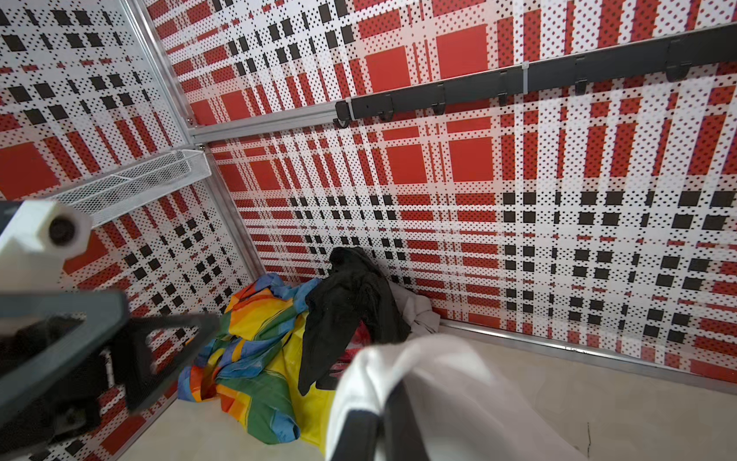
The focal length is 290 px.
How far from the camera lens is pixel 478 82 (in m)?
0.369

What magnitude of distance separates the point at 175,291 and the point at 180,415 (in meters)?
0.250

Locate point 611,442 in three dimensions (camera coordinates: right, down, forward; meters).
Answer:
(0.337, 0.275, 0.399)

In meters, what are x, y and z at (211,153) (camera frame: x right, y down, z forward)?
(-0.392, -0.183, 0.746)

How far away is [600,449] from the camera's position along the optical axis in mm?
397

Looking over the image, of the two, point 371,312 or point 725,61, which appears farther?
point 371,312

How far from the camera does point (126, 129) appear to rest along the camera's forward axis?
621mm

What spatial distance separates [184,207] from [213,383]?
0.383 meters

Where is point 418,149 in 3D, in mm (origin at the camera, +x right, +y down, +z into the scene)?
(89, -133, 498)

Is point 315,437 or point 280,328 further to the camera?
point 280,328

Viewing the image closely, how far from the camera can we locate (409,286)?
0.699m

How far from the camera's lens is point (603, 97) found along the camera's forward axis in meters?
0.347

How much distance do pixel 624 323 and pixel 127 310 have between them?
67.1 cm

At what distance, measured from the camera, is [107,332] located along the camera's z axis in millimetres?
144

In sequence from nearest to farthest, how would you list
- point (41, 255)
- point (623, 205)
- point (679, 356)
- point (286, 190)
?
1. point (41, 255)
2. point (623, 205)
3. point (679, 356)
4. point (286, 190)

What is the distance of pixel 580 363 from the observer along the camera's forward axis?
1.622 ft

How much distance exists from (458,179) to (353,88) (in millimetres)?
231

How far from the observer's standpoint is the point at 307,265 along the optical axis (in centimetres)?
82.0

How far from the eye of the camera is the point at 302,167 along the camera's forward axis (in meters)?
0.640

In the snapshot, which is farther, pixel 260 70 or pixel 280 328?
pixel 280 328

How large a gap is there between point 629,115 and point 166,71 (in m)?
0.853

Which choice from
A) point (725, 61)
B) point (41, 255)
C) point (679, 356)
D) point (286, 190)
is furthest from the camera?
point (286, 190)

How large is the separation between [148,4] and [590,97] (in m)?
0.818
